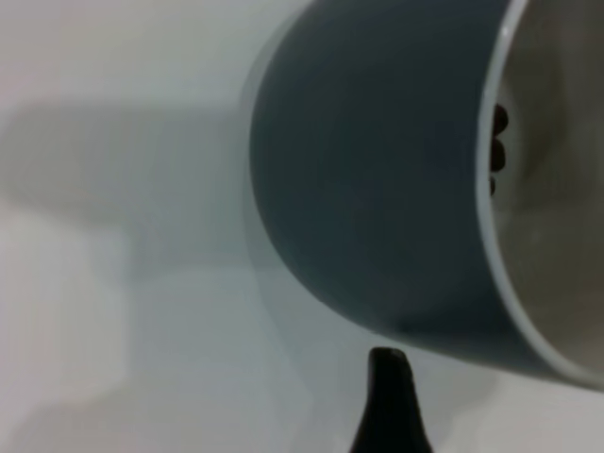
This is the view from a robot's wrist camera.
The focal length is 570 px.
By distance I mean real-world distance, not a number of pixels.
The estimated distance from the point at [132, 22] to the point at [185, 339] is 3.5in.
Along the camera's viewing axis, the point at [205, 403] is 6.7in out.
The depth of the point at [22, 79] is 5.6in.
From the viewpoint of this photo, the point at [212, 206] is 6.5in away.
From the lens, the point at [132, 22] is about 5.9in away.
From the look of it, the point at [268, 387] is 7.0in from the camera.
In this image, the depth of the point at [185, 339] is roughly 6.5in.
